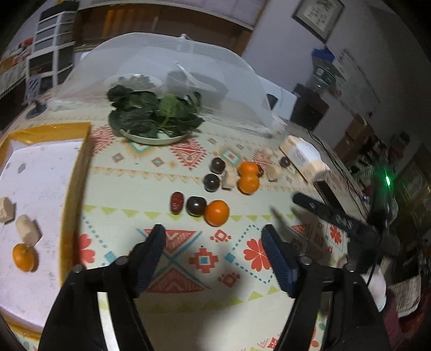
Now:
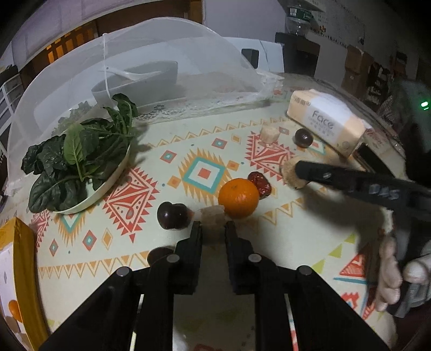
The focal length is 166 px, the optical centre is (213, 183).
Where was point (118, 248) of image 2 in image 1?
[180, 171]
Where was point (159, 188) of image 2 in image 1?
[207, 153]
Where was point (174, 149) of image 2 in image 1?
[215, 139]
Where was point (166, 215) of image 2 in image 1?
[218, 162]
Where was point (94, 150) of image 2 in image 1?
[185, 117]
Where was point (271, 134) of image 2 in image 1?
[268, 152]
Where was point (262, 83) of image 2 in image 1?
[273, 123]
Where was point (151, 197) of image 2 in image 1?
[202, 155]
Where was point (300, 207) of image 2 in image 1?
[274, 189]
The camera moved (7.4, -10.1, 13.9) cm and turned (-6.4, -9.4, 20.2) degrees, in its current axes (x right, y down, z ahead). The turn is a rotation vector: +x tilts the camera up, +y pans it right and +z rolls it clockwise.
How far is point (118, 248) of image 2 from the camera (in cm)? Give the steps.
Match in image 1: (180, 171)
Lens distortion: too large to triangulate
Depth by eye ≈ 13.3 cm
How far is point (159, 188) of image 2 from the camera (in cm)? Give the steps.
Match in image 1: (207, 153)
Lens distortion: small
Without the rotation = (207, 153) rotated by (6.4, 9.4, -20.2) degrees = (220, 133)
Disparity in x = 220 − 159 = 61 px
Pixels from centre = 220 − 213 = 7 px
Depth = (focal length × move right − pixels from centre × move ahead) / disparity = (166 × 7.4 − 7 × 13.9) / 61 = (1228.4 − 97.3) / 61 = 1131.1 / 61 = 18.5 cm
